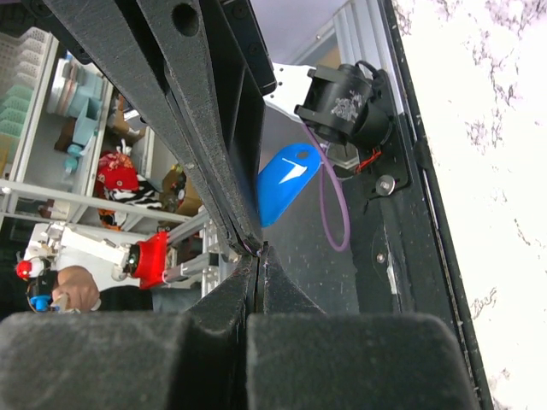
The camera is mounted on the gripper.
### Find how much deeper the surface at <149, 221> is than the surface at <111, 178> in this image.
A) 20.9 centimetres
B) 14.6 centimetres
C) 43.2 centimetres
D) 30.1 centimetres
D

### Compare the depth of the surface at <151, 167> and the surface at <157, 304>. Which is farther?
A) the surface at <151, 167>
B) the surface at <157, 304>
A

### From where this photo was taken, how far away is the surface at <129, 19>?
A) 10.5 centimetres
B) 4.9 centimetres
A

### Farther one, the surface at <332, 113> or the surface at <375, 190>?
A) the surface at <375, 190>
B) the surface at <332, 113>
A

